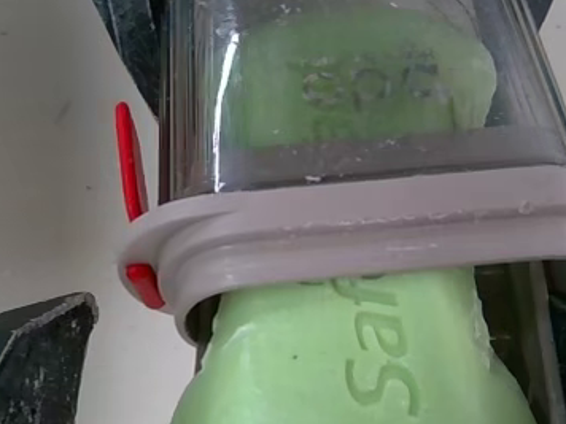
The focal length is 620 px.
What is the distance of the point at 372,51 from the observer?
0.311 feet

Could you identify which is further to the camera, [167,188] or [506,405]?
[167,188]

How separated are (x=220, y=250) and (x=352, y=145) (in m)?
0.024

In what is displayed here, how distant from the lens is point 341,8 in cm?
9.8

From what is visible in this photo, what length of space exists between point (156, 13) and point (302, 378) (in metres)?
0.073

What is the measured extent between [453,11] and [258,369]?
2.49 inches

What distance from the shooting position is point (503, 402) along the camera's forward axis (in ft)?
0.246

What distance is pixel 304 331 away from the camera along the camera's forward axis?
0.077m

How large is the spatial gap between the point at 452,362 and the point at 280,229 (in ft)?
0.089

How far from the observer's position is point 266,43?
9.7 centimetres

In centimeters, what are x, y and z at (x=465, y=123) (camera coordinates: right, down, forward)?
(2.6, -1.3, 9.3)

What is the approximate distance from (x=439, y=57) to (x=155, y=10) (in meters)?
0.051

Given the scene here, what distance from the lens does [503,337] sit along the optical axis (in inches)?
3.46

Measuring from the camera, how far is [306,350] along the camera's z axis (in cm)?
7.7

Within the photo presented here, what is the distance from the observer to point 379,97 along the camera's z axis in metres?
0.092

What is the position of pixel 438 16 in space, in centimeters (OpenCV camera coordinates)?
(2.4, -3.0, 9.9)

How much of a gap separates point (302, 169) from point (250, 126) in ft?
0.037

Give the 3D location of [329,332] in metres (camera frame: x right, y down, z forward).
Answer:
(0.006, 0.015, 0.077)

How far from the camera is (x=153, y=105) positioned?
0.403ft

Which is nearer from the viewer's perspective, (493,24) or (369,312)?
(369,312)

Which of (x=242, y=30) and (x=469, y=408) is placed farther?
(x=242, y=30)
